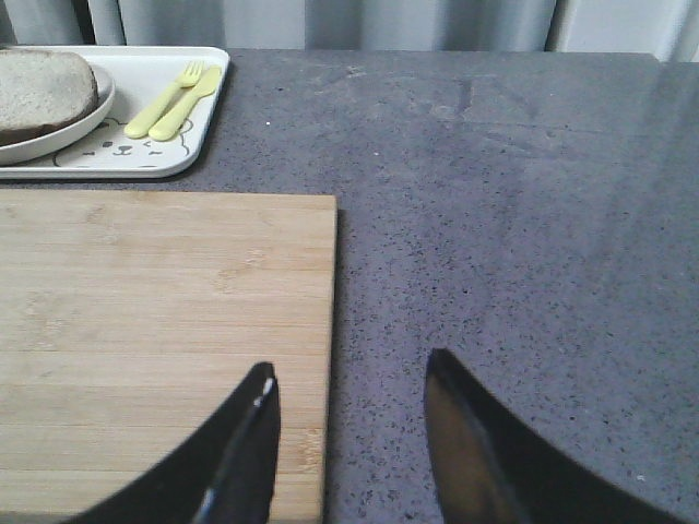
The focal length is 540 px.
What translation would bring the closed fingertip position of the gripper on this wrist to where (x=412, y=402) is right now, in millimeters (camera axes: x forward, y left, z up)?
(177, -33, -51)

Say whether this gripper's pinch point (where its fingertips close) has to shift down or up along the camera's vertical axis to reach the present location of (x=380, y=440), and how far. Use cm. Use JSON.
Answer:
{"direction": "down", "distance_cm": 6.6}

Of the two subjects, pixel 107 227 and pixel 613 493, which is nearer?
pixel 613 493

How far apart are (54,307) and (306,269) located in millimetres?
152

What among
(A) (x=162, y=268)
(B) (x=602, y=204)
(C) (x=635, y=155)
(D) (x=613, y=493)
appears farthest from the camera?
(C) (x=635, y=155)

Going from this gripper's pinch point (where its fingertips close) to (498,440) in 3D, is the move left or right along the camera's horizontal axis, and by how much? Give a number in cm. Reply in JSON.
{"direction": "right", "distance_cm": 1.9}

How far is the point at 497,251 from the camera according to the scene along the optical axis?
39.0 centimetres

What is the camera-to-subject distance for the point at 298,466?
0.25 meters

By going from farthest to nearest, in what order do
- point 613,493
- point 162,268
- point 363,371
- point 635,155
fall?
point 635,155 > point 162,268 > point 363,371 > point 613,493

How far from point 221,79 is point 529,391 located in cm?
44.8

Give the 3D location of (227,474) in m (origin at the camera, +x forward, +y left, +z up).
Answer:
(0.072, 0.016, -0.030)

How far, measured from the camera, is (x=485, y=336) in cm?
33.0

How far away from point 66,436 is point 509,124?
0.46 meters

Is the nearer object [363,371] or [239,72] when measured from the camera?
[363,371]

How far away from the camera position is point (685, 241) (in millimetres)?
400

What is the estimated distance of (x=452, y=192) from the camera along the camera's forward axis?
0.45 meters

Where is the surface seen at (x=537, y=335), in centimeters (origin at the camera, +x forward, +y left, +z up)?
(33.1, -11.8, -5.3)

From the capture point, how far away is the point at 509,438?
0.257ft

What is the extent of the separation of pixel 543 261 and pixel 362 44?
0.43m

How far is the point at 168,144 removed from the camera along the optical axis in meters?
0.49

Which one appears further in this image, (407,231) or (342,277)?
(407,231)

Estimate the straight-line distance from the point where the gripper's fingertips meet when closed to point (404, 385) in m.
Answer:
0.19

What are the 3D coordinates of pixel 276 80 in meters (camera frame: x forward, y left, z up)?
(0.609, 0.078, 0.191)

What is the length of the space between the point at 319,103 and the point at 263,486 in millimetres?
520

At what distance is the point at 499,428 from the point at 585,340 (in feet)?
0.91

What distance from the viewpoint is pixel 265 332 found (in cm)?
30.9

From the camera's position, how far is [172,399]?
276 millimetres
